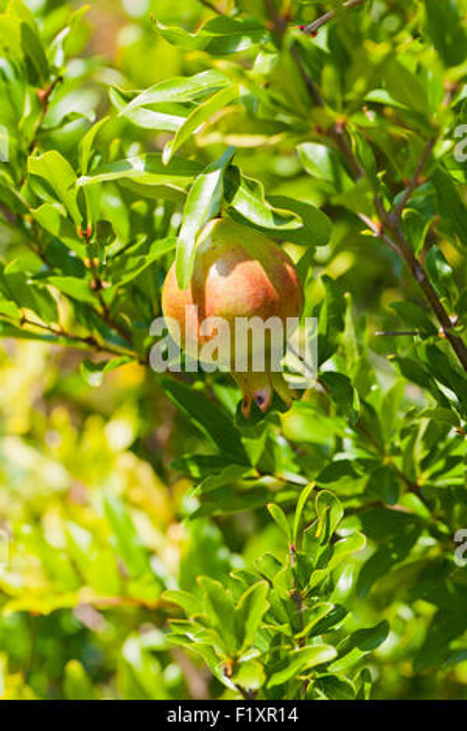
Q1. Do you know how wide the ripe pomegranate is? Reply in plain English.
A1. The real-world width of the ripe pomegranate is close to 2.3 inches.

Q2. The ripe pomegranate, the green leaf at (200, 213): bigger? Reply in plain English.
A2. Between the ripe pomegranate and the green leaf at (200, 213), the physically larger object is the ripe pomegranate.

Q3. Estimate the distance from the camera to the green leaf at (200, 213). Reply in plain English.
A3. The depth of the green leaf at (200, 213) is 21.7 inches.

